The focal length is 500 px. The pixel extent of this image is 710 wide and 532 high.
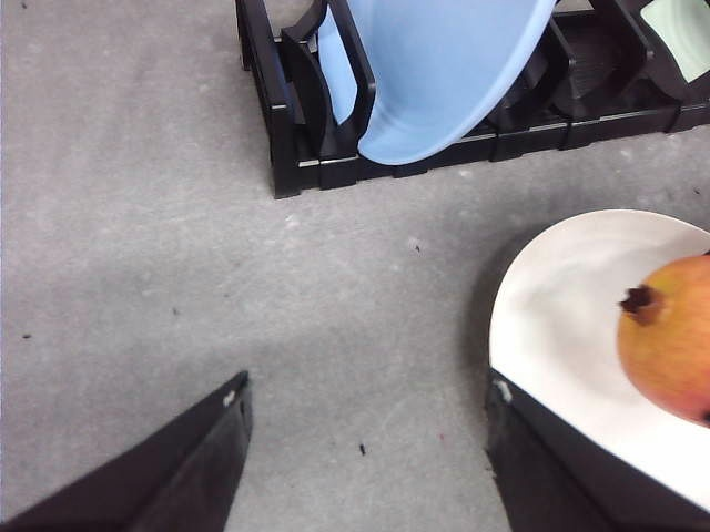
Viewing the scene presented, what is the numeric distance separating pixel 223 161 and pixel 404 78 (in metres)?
0.13

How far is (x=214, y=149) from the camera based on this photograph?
0.33m

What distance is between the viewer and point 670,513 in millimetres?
71

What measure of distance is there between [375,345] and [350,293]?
0.04 m

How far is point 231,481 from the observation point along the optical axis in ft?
0.35

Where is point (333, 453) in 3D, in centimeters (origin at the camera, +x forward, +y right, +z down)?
(25.9, -1.9, 9.7)

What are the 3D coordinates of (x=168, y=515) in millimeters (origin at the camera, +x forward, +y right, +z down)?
(80, -32, 40)

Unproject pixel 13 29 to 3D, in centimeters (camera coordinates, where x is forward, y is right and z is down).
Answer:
(34.5, -24.5, -16.3)

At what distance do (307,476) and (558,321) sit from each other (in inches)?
6.78

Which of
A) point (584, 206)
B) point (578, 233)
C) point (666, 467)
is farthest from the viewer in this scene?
point (584, 206)

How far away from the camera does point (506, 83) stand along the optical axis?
223mm

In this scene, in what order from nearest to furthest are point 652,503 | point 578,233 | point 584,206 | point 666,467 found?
point 652,503
point 666,467
point 578,233
point 584,206

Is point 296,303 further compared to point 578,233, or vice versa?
point 578,233

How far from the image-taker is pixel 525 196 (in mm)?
347

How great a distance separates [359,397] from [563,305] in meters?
0.14

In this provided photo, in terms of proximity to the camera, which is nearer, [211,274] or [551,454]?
[551,454]

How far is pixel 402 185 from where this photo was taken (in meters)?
0.34

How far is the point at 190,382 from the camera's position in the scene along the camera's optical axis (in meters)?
0.26

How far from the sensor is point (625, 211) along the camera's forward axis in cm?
32.9

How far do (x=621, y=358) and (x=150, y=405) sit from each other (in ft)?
0.78

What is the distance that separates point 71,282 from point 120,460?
228mm

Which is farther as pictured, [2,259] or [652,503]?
[2,259]

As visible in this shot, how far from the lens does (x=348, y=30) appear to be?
0.927 feet
